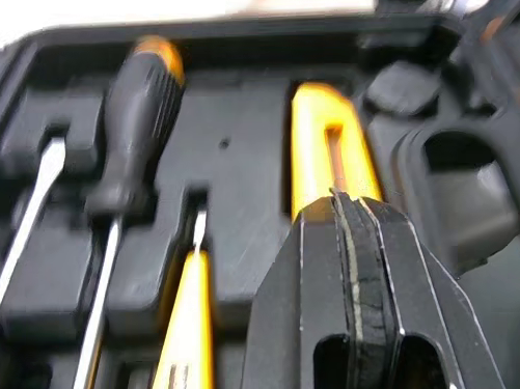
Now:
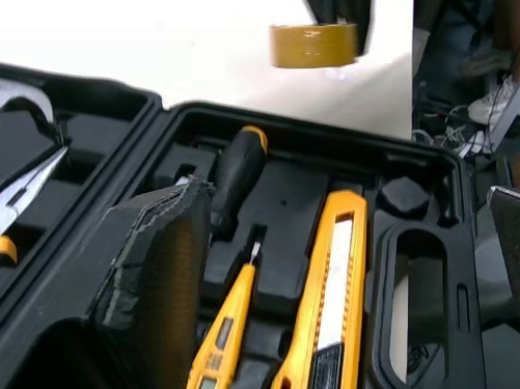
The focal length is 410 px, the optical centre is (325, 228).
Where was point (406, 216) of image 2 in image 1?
[417, 117]
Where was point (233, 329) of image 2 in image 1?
[191, 379]
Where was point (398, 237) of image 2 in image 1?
[422, 149]
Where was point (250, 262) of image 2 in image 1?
[196, 250]
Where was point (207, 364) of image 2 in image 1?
out of view
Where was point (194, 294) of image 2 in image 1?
on the gripper
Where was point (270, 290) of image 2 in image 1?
[241, 290]
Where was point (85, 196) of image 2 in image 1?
out of view
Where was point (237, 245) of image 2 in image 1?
[165, 229]
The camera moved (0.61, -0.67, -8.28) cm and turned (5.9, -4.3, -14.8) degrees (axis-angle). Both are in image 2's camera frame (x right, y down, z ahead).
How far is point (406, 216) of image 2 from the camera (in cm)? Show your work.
Match in image 1: (417, 117)
Lens distortion: small
With the camera's turn undone = (417, 117) rotated by (-5.9, 4.3, 14.8) degrees = (468, 190)
Parallax in x = 468 - 406 = 62 px
Pixels from centre = 468 - 325 = 143 px
Depth = (focal length × move right - pixels from centre × move ahead) / parallax = (410 × 0.61 - 143 × (-8.28)) / 62 = (250.1 - (-1184.04)) / 62 = 1434.14 / 62 = 23.1 cm
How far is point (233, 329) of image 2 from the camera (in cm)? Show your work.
Match in image 1: (191, 379)
Lens distortion: small
With the camera's turn undone = (191, 379) rotated by (-5.9, 4.3, 14.8) degrees = (180, 387)
Parallax in y = 387 - 329 = 58 px
Pixels from centre = 387 - 228 = 159 px
Depth = (focal length × move down - pixels from centre × move ahead) / parallax = (410 × (-0.67) - 159 × (-8.28)) / 58 = (-274.7 - (-1316.52)) / 58 = 1041.82 / 58 = 18.0 cm
